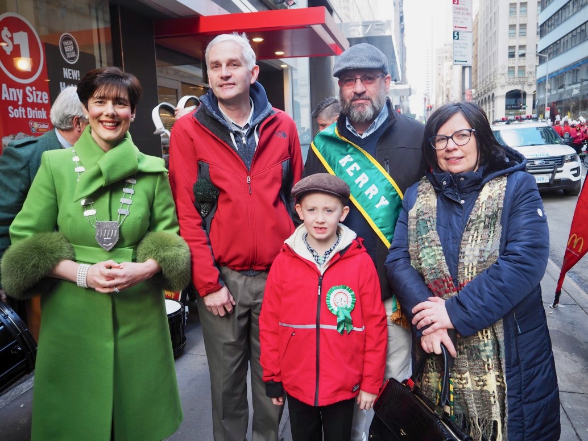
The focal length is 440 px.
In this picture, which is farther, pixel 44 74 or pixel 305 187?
pixel 44 74

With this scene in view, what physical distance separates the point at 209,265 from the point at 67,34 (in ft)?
13.9

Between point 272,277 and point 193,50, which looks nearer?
point 272,277

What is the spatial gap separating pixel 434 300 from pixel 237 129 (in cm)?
137

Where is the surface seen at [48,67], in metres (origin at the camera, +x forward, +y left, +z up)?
(4.73, 2.61, 1.62)

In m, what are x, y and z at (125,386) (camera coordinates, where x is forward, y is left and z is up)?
(2.22, 0.84, -0.83)

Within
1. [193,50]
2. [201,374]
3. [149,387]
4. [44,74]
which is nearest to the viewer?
[149,387]

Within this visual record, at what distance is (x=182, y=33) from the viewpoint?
266 inches

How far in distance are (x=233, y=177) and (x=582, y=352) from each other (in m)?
3.79

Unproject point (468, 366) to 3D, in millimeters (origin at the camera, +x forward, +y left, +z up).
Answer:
(1966, -771, -647)

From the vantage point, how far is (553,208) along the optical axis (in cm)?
1056

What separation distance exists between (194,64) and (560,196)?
33.0 feet

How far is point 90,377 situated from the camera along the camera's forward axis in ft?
7.02

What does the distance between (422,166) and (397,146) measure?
181 millimetres

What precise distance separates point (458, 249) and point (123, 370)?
171 centimetres

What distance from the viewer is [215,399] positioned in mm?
2572

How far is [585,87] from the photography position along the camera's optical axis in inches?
2031

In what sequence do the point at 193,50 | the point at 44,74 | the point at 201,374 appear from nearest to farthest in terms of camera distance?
the point at 201,374, the point at 44,74, the point at 193,50

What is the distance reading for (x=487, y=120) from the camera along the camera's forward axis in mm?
2049

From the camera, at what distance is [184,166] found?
244cm

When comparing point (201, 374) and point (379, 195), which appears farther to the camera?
point (201, 374)

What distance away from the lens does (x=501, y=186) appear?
1954mm

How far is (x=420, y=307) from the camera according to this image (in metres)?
1.96
